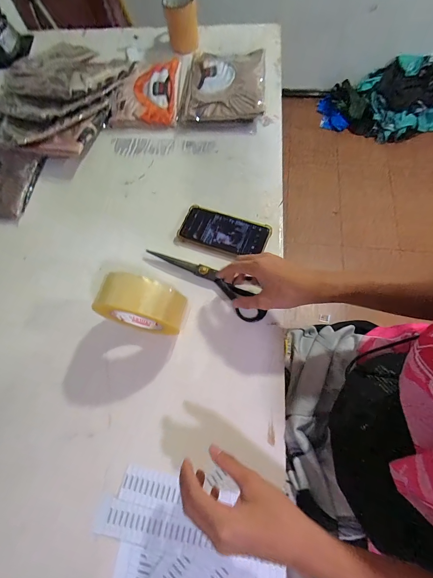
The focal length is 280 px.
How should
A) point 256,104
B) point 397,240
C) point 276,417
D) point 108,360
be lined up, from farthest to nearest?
point 397,240, point 256,104, point 108,360, point 276,417

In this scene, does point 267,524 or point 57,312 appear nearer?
point 267,524

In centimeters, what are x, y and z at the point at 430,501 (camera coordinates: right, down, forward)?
(19.7, 19.5, 25.0)

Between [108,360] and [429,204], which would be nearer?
[108,360]

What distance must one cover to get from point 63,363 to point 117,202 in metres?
0.333

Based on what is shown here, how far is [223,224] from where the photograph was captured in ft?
1.764

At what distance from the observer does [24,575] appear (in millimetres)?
394

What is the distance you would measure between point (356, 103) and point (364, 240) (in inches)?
32.58

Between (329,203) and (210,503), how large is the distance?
1641 millimetres

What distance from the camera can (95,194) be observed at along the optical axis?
23.50 inches

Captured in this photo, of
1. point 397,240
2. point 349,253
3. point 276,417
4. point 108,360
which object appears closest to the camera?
point 276,417

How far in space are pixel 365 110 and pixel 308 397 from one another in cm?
180.0

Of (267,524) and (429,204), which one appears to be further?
(429,204)

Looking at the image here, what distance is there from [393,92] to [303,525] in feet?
6.542

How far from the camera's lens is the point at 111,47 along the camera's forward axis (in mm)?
817

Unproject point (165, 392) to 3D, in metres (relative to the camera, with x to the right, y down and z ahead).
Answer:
(-0.079, 0.162, 0.435)

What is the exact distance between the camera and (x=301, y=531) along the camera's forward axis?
0.843 ft

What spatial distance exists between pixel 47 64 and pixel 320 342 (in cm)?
82.9

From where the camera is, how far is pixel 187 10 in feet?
2.253

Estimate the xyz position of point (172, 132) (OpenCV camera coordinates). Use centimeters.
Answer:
(-9.8, -34.7, 64.7)

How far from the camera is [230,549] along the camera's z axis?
0.256 meters

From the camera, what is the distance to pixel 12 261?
563 millimetres

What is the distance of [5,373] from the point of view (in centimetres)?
48.3
